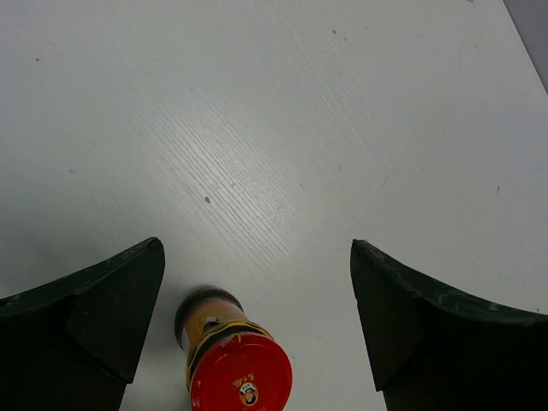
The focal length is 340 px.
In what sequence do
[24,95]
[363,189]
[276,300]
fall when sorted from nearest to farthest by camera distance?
[24,95]
[276,300]
[363,189]

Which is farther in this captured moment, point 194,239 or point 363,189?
point 363,189

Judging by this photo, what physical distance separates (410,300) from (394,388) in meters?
0.031

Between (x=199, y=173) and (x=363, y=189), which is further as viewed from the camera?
(x=363, y=189)

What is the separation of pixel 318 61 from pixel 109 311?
1.125 ft

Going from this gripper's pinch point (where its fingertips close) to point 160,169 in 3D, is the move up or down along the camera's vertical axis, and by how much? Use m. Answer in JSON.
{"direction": "up", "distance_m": 0.053}

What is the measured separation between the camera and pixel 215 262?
33.3 cm

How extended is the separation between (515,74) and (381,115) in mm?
242

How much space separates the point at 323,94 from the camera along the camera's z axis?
1.205 feet

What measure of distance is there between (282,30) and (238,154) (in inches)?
5.50

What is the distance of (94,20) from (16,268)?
8.72 inches

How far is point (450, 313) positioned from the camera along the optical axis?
70 mm

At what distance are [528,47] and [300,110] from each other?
0.375 metres

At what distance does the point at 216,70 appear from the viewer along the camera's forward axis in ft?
1.071

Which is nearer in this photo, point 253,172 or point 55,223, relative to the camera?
point 55,223

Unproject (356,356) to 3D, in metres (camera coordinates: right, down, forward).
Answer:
(0.105, 0.175, 0.395)

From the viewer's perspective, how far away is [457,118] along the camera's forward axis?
43.5cm

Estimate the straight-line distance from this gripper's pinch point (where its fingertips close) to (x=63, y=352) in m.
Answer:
0.086

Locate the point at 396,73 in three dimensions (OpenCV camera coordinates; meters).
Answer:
(0.155, -0.162, 0.399)

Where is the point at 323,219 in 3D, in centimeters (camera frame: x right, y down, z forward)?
(6.2, 1.2, 37.3)

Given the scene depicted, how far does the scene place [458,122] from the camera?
436 mm

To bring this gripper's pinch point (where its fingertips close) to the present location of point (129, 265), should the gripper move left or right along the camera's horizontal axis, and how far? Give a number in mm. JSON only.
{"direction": "left", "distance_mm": 41}

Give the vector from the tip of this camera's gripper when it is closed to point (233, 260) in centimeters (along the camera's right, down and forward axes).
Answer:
(-2.9, 3.6, 19.0)

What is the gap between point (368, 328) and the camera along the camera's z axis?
123 millimetres

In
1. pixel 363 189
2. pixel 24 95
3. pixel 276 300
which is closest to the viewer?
pixel 24 95

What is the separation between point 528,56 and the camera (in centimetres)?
47.6

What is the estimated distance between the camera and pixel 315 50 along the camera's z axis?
1.187 ft
